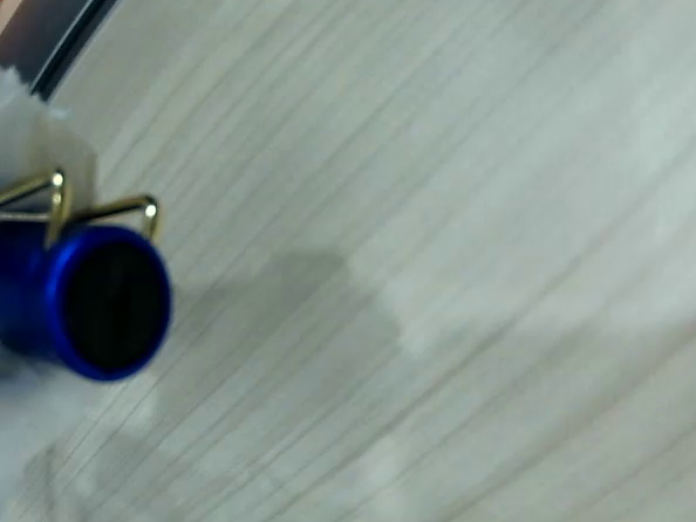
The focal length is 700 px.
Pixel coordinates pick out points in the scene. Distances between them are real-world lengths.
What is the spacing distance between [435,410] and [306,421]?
0.02 metres

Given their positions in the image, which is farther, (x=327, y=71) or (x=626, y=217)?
(x=327, y=71)

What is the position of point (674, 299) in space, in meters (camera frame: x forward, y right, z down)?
(0.077, 0.040, 0.004)

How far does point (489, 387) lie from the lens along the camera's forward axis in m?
0.09

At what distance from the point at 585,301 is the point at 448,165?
29 mm

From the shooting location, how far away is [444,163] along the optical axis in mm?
101

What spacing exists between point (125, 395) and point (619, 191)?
0.10 metres

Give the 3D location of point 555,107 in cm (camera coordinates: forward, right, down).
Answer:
(9.1, 2.9, -2.2)

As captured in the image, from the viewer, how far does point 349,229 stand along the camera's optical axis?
10.9 cm

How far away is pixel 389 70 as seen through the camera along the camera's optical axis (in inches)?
4.39

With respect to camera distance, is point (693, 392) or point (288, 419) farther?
point (288, 419)

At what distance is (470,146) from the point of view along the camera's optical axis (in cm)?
9.9

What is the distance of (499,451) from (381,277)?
0.104 feet

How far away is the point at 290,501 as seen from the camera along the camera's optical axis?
0.10 metres

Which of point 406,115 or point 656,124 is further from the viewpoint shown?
point 406,115

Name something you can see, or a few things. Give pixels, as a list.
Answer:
- pen (84, 297)

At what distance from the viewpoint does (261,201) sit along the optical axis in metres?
0.12

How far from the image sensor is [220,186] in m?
0.13
